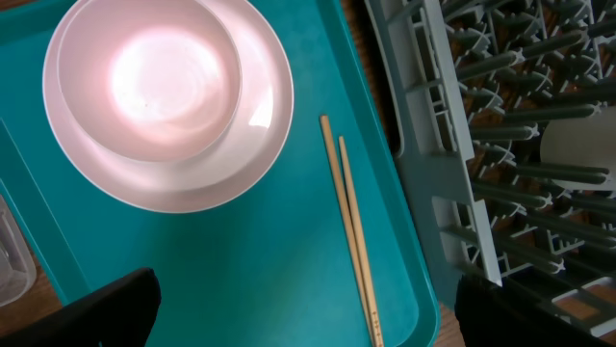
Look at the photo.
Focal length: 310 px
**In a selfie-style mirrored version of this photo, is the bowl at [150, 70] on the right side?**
Yes

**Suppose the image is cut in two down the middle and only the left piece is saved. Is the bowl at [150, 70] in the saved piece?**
Yes

